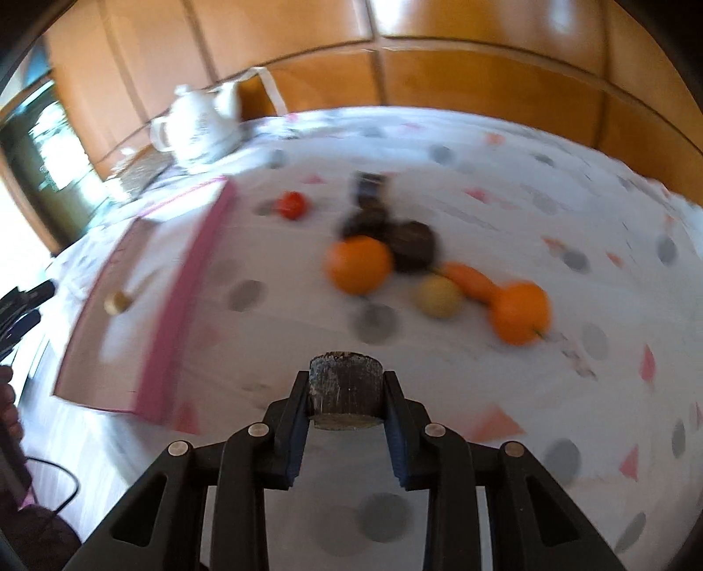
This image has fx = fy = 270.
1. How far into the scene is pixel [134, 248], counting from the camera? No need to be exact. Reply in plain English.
As far as I can tell, pixel [134, 248] is 30 centimeters from the camera.
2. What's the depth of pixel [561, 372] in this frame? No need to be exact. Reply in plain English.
Pixel [561, 372] sits 12 centimeters from the camera.
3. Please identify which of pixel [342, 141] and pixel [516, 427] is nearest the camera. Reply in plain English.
Looking at pixel [342, 141] and pixel [516, 427], what sits nearer the lens is pixel [516, 427].
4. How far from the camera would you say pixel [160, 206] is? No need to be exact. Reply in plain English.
The estimated depth of pixel [160, 206] from the camera is 31 centimeters.
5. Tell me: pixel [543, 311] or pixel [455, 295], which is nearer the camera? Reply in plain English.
Pixel [543, 311] and pixel [455, 295] differ in depth, and the closer of them is pixel [543, 311].
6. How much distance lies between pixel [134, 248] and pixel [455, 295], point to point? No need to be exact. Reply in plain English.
As the crow flies, pixel [134, 248] to pixel [455, 295] is 41 centimeters.
